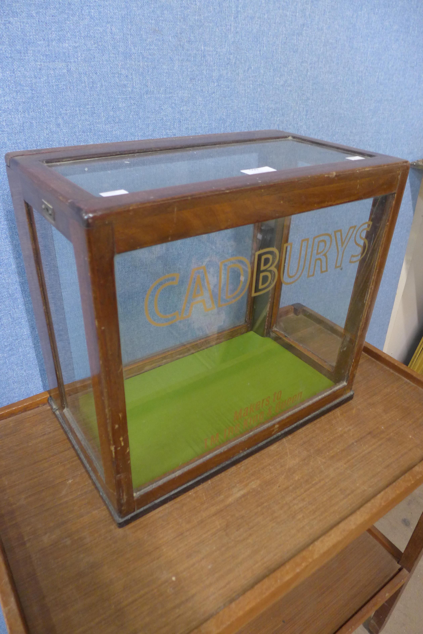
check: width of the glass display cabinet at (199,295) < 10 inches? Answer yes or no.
no
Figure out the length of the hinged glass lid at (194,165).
17.3 inches
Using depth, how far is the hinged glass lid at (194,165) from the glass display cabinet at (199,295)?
7.3 inches
